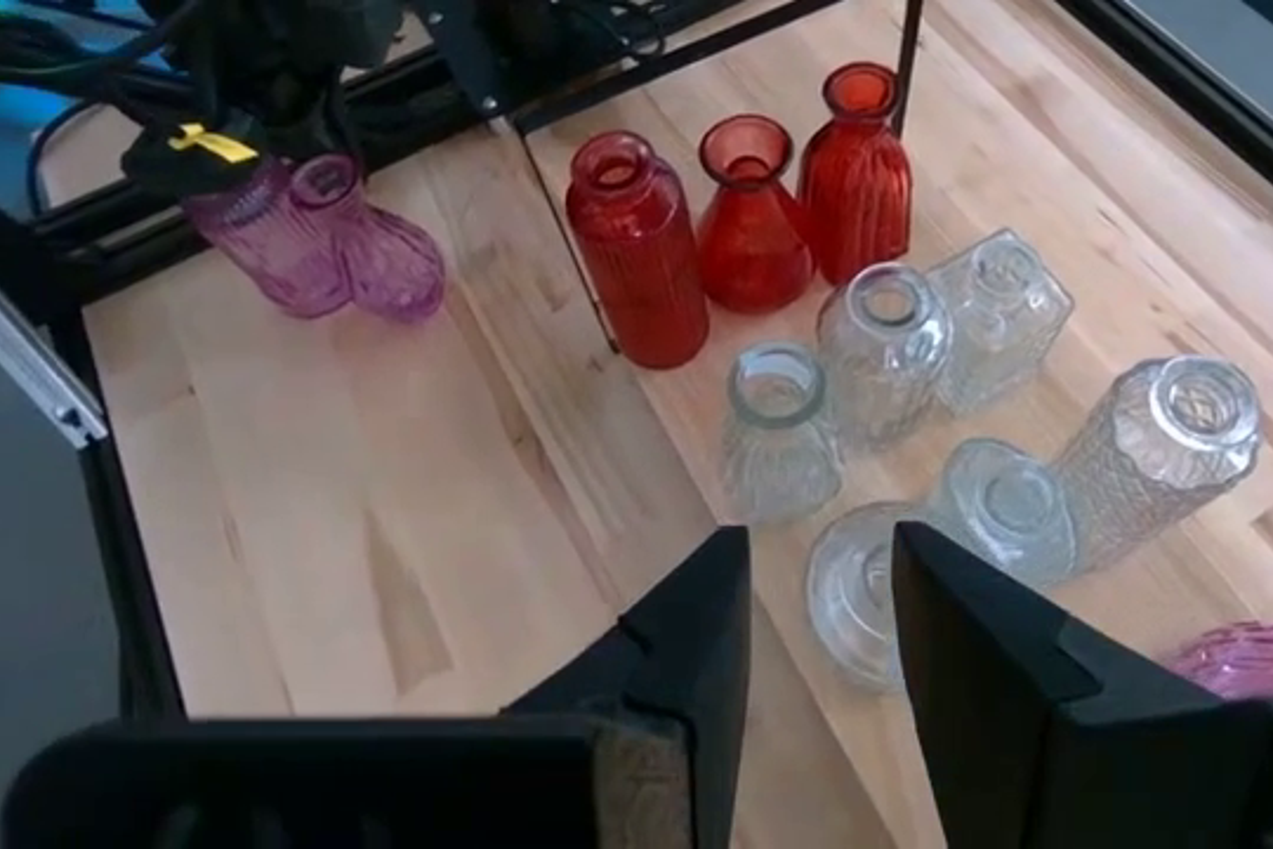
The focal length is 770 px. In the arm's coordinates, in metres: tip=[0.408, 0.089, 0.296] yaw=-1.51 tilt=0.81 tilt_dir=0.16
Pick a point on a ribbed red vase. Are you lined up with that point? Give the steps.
Ribbed red vase: pixel (753, 248)
Going straight down, the gripper lands at: (831, 713)
Gap right in the image: about -0.031 m
Gap up in the image: about 0.214 m
Image right, in the arm's axes = (cos(yaw), sin(yaw)) = (cos(-1.51), sin(-1.51)) = (0.061, -0.998)
Image up, in the arm's axes = (-sin(yaw), cos(yaw)) = (0.998, 0.061)
Move = gap right * image right + gap up * image up = -0.031 * (0.061, -0.998) + 0.214 * (0.998, 0.061) = (0.212, 0.044) m
New position = tip + move = (0.408, 0.089) + (0.212, 0.044) = (0.620, 0.133) m
Distance to move = sqrt(0.212^2 + 0.044^2) = 0.217 m
Lined up (within 0.02 m)? 0.217 >= 0.02, so no
